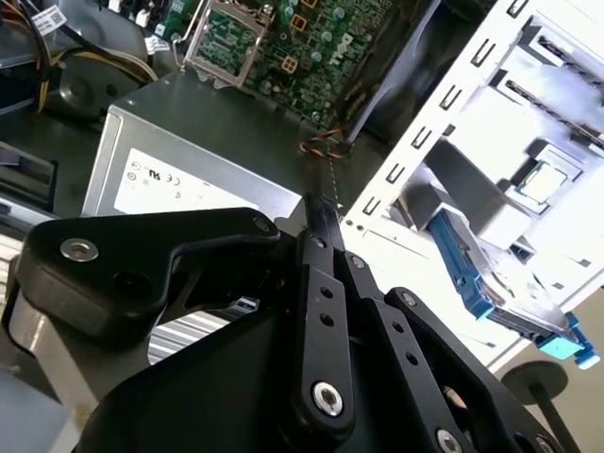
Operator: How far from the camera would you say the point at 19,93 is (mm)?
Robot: approximately 274 mm
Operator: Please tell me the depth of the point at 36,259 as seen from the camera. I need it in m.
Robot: approximately 0.065 m
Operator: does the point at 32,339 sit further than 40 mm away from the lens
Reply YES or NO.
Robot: YES
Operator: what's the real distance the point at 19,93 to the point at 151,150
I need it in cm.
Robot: approximately 15.5 cm
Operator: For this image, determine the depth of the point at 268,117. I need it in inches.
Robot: approximately 12.3 in
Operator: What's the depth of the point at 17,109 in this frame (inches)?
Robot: approximately 12.2 in
